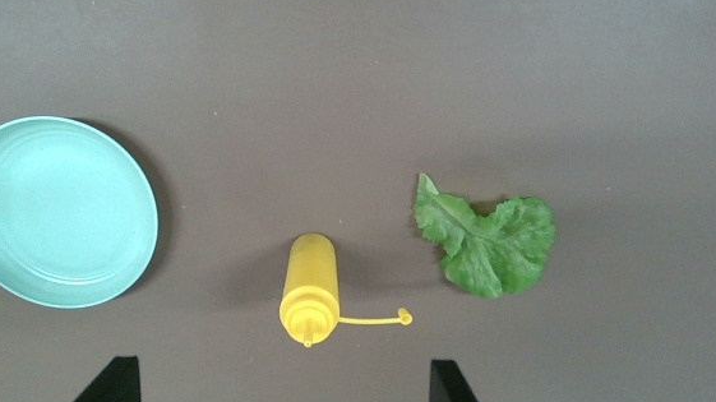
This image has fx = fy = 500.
The sideways direction that takes the gripper away from the green lettuce leaf located at (495,252) is left.
Between the mint-green plate located at (54,204) and the yellow squeeze bottle located at (309,309), the object the gripper's fingertips would have to travel a shorter distance to reach is the yellow squeeze bottle.
